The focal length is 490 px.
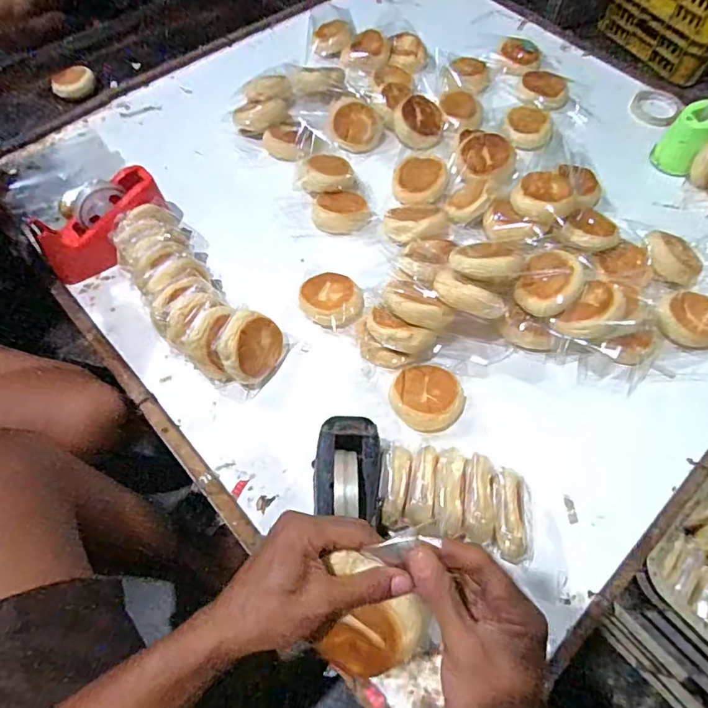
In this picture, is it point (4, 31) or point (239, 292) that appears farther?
point (4, 31)

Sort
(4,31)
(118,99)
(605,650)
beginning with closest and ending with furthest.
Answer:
(605,650) → (118,99) → (4,31)

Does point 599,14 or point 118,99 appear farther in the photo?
point 599,14

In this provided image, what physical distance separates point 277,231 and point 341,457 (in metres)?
0.47

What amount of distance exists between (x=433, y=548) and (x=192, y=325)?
0.45 metres

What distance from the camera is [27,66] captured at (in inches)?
49.19

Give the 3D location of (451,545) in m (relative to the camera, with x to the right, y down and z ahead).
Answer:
(0.068, 0.134, 0.346)

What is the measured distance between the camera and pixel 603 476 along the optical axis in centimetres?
65.1

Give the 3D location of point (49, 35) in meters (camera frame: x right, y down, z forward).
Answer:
(-0.803, -0.841, 1.298)

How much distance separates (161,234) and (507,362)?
0.55 meters

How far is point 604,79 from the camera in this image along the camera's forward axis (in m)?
1.09

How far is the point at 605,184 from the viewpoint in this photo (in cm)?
95.2

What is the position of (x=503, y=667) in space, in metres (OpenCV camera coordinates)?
(0.092, 0.194, 0.304)

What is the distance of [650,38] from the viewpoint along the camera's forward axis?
5.158 feet

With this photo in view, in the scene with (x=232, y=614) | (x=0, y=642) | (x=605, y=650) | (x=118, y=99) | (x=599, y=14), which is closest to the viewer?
(x=232, y=614)

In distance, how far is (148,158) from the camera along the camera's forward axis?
3.065 feet

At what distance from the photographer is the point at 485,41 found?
1.12m

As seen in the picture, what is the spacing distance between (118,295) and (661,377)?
0.84m

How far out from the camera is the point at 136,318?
771 mm

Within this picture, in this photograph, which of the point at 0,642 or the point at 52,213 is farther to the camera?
the point at 52,213

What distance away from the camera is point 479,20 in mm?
1168

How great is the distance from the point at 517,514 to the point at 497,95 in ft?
2.87

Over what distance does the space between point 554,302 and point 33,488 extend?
25.57 inches
